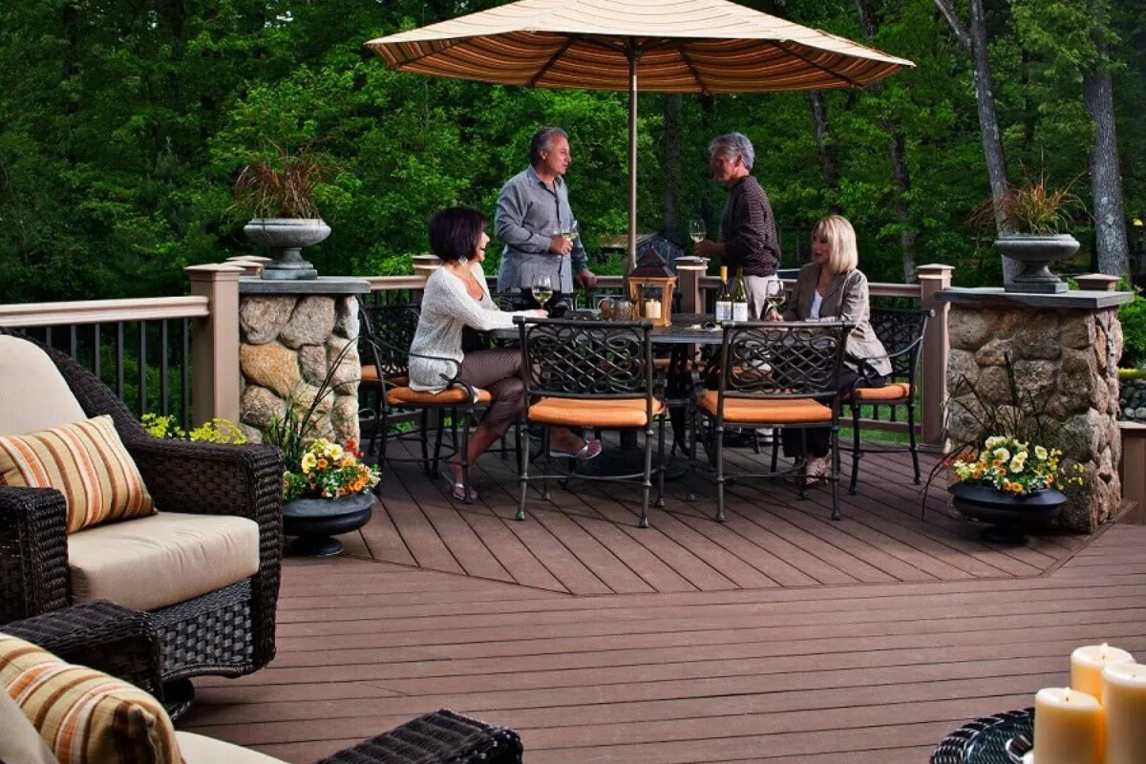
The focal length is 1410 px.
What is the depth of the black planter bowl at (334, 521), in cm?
516.8
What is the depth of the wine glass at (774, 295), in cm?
652.3
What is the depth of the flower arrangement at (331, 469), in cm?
522.3
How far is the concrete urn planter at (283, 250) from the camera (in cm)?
569.5
